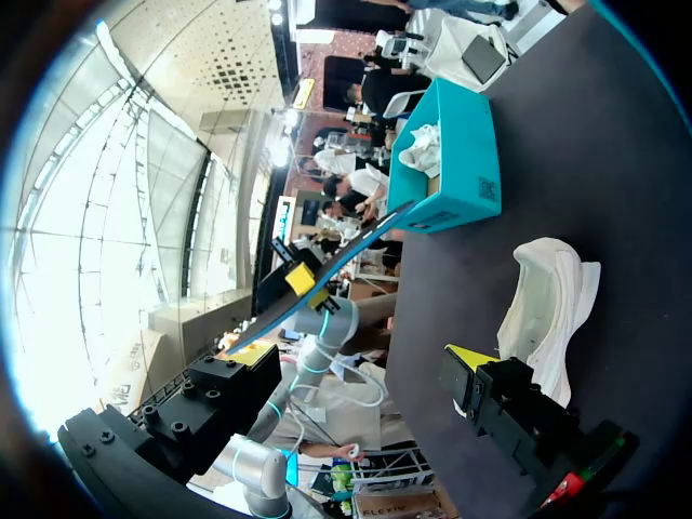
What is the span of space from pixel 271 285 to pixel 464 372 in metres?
0.282

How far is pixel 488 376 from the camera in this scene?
0.064 m

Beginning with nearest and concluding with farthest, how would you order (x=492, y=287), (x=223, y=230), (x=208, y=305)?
1. (x=492, y=287)
2. (x=208, y=305)
3. (x=223, y=230)

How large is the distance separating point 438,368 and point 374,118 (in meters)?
4.943

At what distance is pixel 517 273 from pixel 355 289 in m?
2.483

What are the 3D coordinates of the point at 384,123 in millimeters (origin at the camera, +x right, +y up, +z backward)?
(470, 2969, -4078)

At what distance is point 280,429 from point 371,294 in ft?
6.778

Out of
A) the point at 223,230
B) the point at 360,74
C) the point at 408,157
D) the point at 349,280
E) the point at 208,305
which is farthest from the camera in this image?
the point at 223,230

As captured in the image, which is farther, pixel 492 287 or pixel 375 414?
pixel 375 414

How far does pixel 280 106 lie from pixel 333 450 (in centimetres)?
685.4

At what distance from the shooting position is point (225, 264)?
5.582 metres

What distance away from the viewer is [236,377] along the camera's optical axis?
0.223 ft

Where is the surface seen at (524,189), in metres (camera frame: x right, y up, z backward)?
(0.281, 0.131, -0.303)

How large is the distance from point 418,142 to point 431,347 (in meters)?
0.565

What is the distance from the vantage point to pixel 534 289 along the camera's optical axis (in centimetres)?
21.1

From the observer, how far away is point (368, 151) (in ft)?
14.451

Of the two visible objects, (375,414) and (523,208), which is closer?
(523,208)

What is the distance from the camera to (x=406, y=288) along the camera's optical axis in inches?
33.64

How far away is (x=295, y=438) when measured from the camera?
2.654 ft

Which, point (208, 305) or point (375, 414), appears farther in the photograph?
point (208, 305)

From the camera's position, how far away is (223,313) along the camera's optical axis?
521.6cm

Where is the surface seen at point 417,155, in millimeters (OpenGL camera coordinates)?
(152, 300, -553)

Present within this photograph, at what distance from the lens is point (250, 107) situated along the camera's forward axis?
418.0 centimetres
